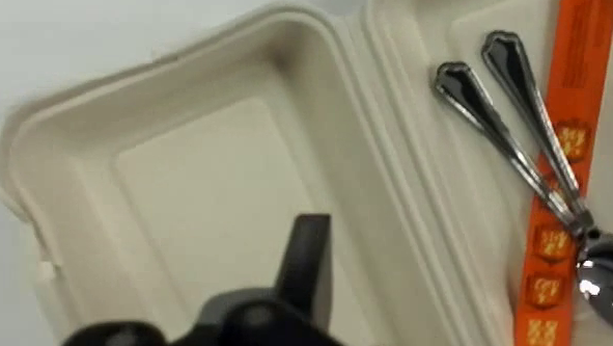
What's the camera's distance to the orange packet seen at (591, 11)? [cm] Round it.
about 34 centimeters

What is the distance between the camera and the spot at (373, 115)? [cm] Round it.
about 35 centimeters

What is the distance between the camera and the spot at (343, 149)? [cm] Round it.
about 36 centimeters

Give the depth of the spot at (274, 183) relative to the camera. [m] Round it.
about 0.39 meters

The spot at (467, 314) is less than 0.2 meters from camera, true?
no

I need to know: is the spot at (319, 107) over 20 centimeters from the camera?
yes

